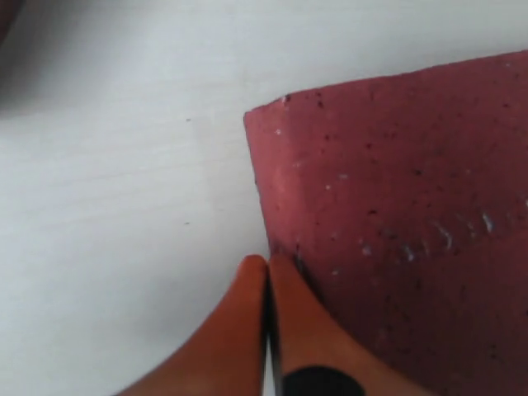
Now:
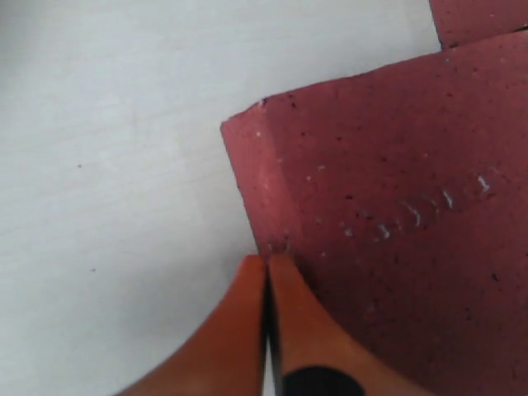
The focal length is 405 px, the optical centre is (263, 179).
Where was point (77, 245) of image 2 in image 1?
[164, 195]
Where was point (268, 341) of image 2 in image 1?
on the gripper
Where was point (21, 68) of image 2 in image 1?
[124, 12]
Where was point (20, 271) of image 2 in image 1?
[109, 214]
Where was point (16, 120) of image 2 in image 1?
[117, 65]
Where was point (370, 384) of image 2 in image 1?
on the gripper
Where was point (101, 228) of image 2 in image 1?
[187, 181]
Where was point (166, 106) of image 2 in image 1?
[259, 64]
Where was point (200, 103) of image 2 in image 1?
[293, 64]
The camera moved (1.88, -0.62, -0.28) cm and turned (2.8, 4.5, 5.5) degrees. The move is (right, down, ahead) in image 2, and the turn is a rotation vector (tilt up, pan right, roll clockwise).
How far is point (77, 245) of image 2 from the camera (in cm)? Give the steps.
Same point in image 1: (164, 195)
Lens distortion: small
Without the rotation = (164, 195) rotated by (-2.8, -4.5, -5.5) degrees = (132, 227)
Parallax in x = 132 − 77 = 55 px
Pixels from centre = 132 − 263 = -131 px
Depth = (focal length × move right − pixels from centre × move ahead) ÷ parallax = (405 × 1.88 − (-131) × (-0.28)) ÷ 55 = (761.4 − 36.68) ÷ 55 = 724.72 ÷ 55 = 13.2 cm
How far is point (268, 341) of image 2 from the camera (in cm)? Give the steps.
Same point in image 1: it moves with the camera, so can't triangulate
Estimated depth ≈ 10.6 cm
